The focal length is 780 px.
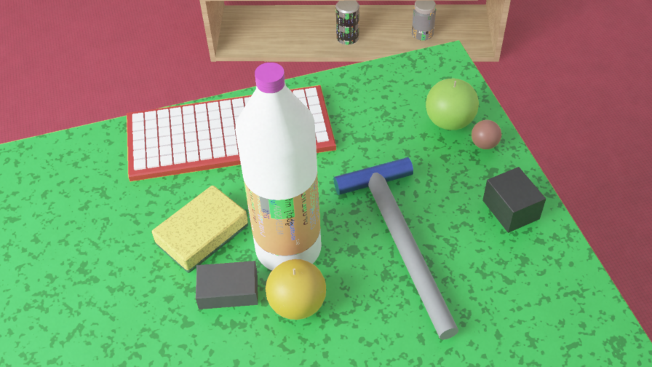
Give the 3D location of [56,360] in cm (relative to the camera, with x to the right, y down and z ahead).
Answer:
(-32.6, 21.4, 94.6)

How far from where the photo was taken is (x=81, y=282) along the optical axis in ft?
3.334

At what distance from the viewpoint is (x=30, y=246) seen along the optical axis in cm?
105.5

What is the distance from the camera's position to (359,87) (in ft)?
4.047

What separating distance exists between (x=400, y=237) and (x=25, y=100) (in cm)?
151.8

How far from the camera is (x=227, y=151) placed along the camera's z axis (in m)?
1.132

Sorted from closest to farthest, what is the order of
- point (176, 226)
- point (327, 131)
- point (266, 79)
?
point (266, 79)
point (176, 226)
point (327, 131)

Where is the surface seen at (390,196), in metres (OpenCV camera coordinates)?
(0.087, 0.018, 1.062)

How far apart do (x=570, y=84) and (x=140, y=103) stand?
3.897 feet

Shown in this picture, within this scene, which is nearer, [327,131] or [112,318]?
[112,318]

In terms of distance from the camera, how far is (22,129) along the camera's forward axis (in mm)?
2107

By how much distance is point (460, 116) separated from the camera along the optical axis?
112.4 cm

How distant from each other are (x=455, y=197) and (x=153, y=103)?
1277mm

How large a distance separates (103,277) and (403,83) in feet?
1.787

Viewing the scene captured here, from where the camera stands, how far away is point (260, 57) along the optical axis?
2.245 metres

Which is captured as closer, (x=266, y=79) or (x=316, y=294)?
(x=266, y=79)

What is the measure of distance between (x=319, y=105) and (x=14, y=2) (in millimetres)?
1662

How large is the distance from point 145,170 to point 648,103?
4.968 feet

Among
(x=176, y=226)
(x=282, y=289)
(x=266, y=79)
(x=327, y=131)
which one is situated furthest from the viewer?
(x=327, y=131)

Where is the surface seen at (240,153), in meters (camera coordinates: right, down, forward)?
(-0.096, -0.034, 0.875)

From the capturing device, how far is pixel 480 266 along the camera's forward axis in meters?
1.016

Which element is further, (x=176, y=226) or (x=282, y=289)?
(x=176, y=226)

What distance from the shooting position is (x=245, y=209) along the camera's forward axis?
3.561 feet
